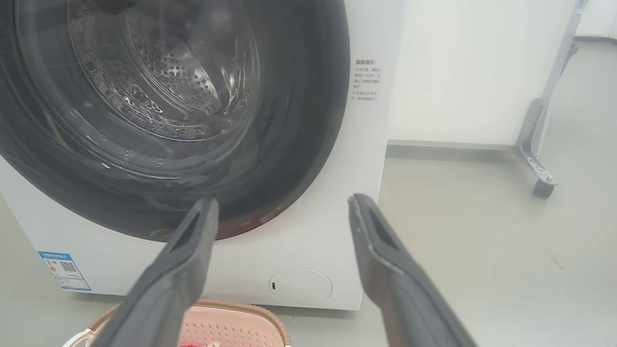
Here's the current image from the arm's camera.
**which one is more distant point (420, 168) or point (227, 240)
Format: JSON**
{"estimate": "point (420, 168)"}

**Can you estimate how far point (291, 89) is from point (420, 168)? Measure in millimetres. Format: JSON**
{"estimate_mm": 790}

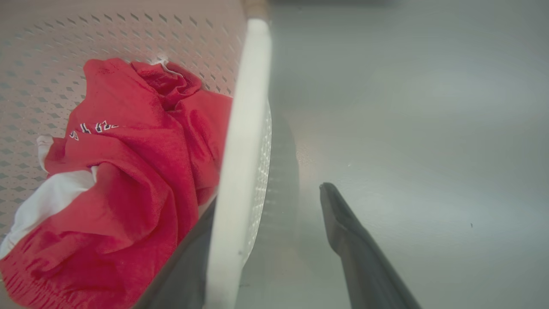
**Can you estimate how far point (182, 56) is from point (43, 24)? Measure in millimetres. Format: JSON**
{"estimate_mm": 96}

